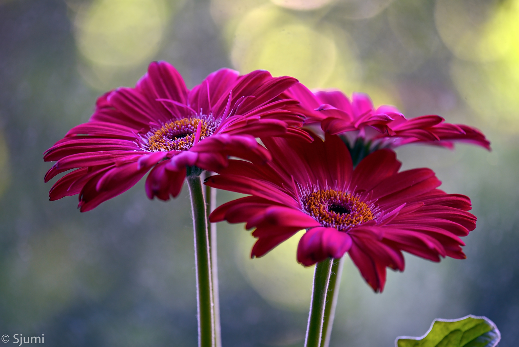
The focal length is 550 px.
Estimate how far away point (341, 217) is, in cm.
19.3
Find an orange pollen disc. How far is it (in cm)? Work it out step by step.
Pixel: (337, 209)
Opposite edges: (303, 202), (374, 217)
Span in pixels = √((374 - 303)² + (217 - 202)²) = 73 px
Real span ≈ 2.6 cm
Depth = focal length × real span / span in pixels = 550 × 2.6 / 73 = 19.6 cm
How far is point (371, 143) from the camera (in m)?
0.21
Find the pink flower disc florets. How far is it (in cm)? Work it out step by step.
Pixel: (178, 133)
Opposite edges: (140, 144), (218, 122)
Span in pixels = √((218 - 140)² + (144 - 122)²) = 81 px
Real span ≈ 3.1 cm
Depth = focal length × real span / span in pixels = 550 × 3.1 / 81 = 21.0 cm
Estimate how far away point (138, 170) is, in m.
0.15
